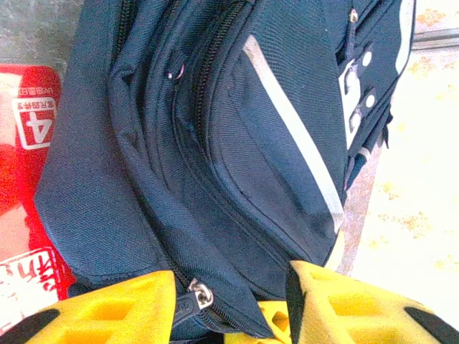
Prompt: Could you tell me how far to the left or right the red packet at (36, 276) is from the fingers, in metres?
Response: Compared with the fingertips, the red packet at (36, 276) sits off to the side by 0.094 metres to the left.

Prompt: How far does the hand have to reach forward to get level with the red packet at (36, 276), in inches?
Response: Ignoring sideways offset, the red packet at (36, 276) is ahead of the fingertips along the tool axis by 1.2 inches.

